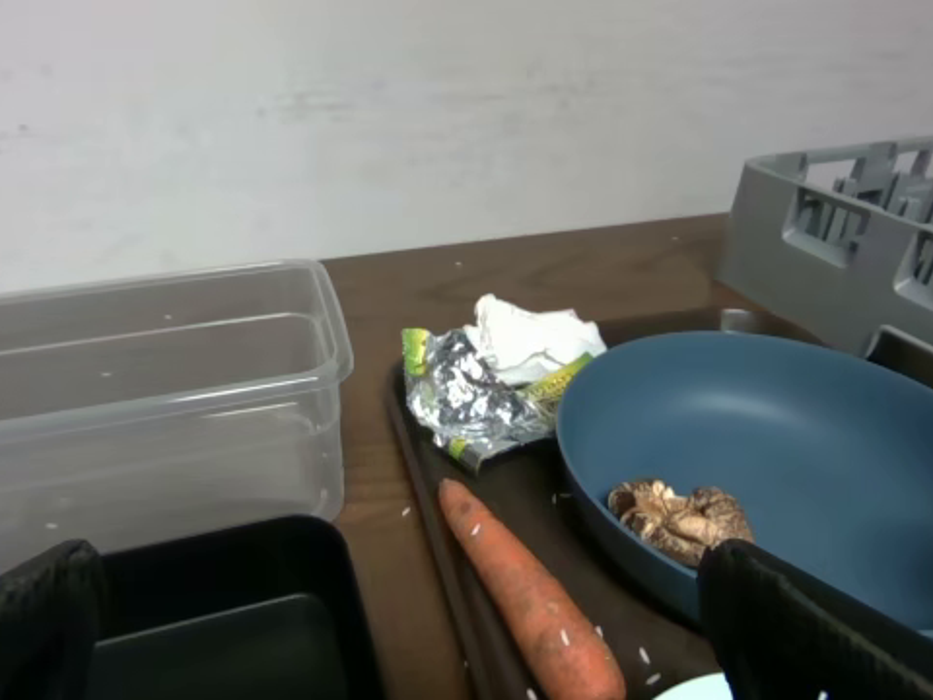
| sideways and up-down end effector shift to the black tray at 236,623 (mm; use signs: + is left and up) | (73, -153) |
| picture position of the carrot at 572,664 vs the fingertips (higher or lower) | lower |
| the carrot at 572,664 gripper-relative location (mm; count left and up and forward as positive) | (-60, -126, 81) |
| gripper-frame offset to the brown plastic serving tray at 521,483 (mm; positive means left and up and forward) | (-62, -141, 203) |
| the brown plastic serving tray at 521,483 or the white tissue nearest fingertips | brown plastic serving tray |
